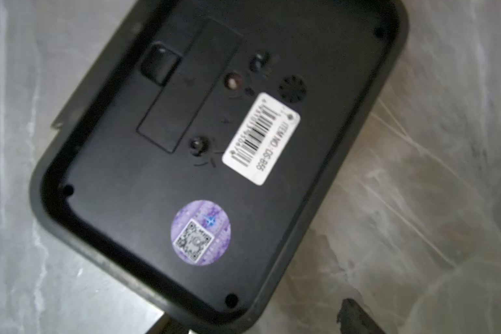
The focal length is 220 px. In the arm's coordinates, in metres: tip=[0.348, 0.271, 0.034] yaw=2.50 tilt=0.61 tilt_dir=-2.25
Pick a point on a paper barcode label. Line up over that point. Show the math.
Paper barcode label: at (253, 151)
Where the gripper would land: (265, 311)
Offset right in the image ≈ -0.005 m
Offset up in the image ≈ 0.062 m
Image right, in the arm's axes = (cos(yaw), sin(yaw)) = (cos(2.50), sin(2.50)) = (-0.801, 0.598)
Image up, in the arm's axes = (-sin(yaw), cos(yaw)) = (-0.598, -0.801)
Move = offset right × image right + offset up × image up = -0.005 × (-0.801, 0.598) + 0.062 × (-0.598, -0.801) = (-0.033, -0.053) m
Goal = tip + move = (0.348, 0.271) + (-0.033, -0.053) = (0.315, 0.218) m
Length of the move = √((-0.033)² + (-0.053)²) = 0.062 m
Lined up before the move (within 0.02 m)? 0.062 ≥ 0.02, so no
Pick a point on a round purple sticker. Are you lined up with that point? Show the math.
Round purple sticker: at (201, 225)
Where the gripper would land: (265, 311)
Offset right in the image ≈ -0.026 m
Offset up in the image ≈ 0.034 m
Image right, in the arm's axes = (cos(yaw), sin(yaw)) = (cos(2.50), sin(2.50)) = (-0.801, 0.598)
Image up, in the arm's axes = (-sin(yaw), cos(yaw)) = (-0.598, -0.801)
Move = offset right × image right + offset up × image up = -0.026 × (-0.801, 0.598) + 0.034 × (-0.598, -0.801) = (0.000, -0.043) m
Goal = tip + move = (0.348, 0.271) + (0.000, -0.043) = (0.348, 0.228) m
Length of the move = √(0.000² + (-0.043)²) = 0.043 m
Lined up (within 0.02 m)? 0.043 ≥ 0.02, so no
